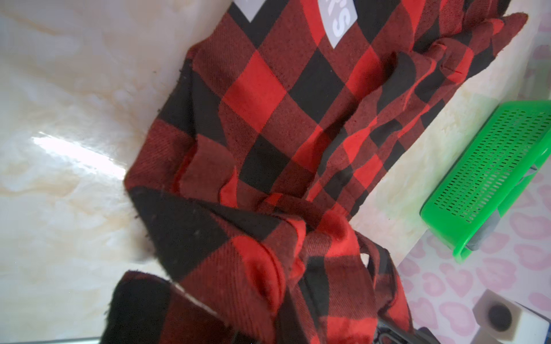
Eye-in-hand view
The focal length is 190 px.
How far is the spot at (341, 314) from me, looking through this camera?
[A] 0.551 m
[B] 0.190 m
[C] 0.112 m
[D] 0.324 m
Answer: C
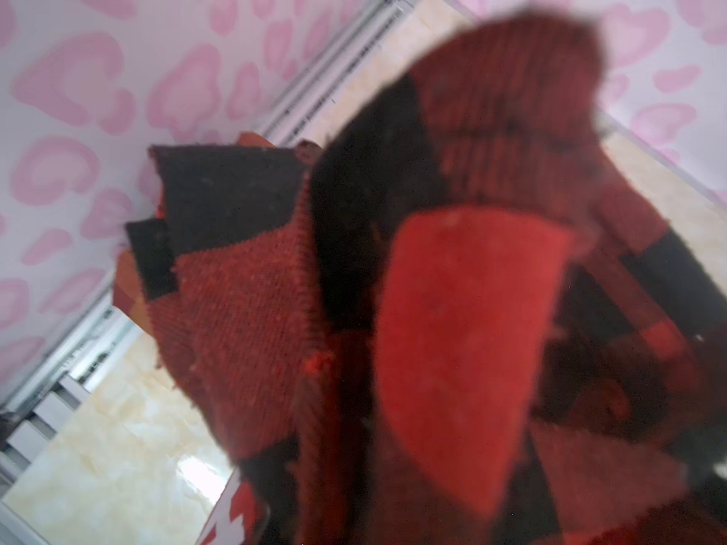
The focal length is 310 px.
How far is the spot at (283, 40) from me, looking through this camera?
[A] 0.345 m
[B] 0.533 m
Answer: A
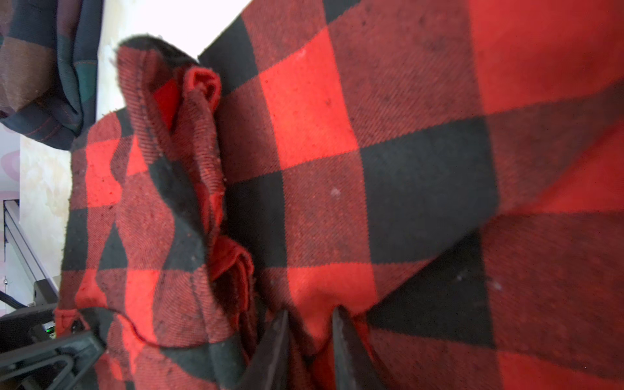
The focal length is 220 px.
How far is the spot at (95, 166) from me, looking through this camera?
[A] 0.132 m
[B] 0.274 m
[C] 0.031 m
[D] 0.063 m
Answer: A
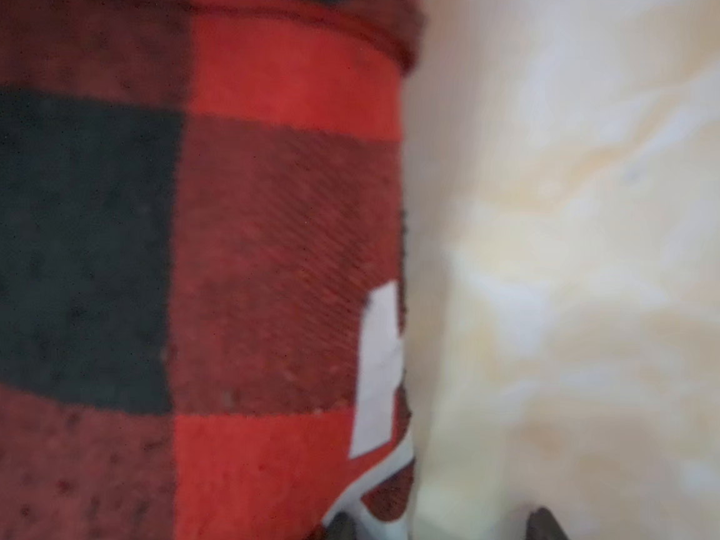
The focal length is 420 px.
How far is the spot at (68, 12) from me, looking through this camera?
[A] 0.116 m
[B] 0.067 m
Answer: B
